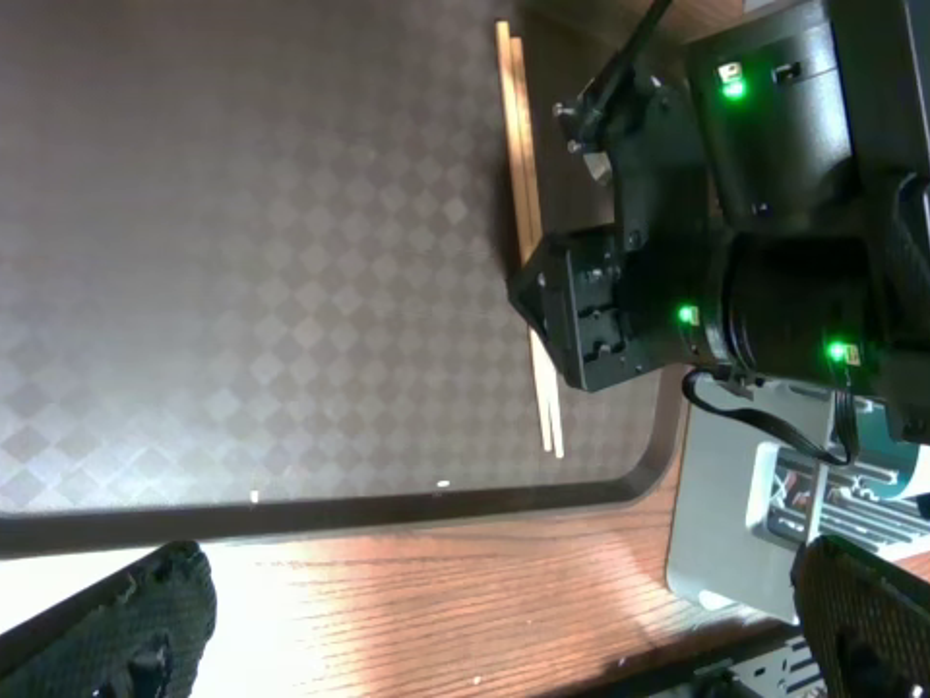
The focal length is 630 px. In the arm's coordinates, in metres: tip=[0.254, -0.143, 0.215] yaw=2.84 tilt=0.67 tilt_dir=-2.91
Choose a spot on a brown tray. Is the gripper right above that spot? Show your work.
Brown tray: pixel (198, 322)
Where the gripper would land: (212, 367)
Error right in the picture ≈ -0.005 m
Error up in the picture ≈ 0.020 m
Picture right, in the arm's axes = (cos(yaw), sin(yaw)) = (cos(2.84), sin(2.84)) = (-0.955, 0.297)
Picture up, in the arm's axes = (-sin(yaw), cos(yaw)) = (-0.297, -0.955)
Move = error right · picture right + error up · picture up = -0.005 · (-0.955, 0.297) + 0.020 · (-0.297, -0.955) = (-0.001, -0.021) m
New position = tip + move = (0.254, -0.143) + (-0.001, -0.021) = (0.253, -0.164) m
Length of the move = √((-0.001)² + (-0.021)²) = 0.021 m
Lined up (within 0.02 m)? 0.021 ≥ 0.02, so no
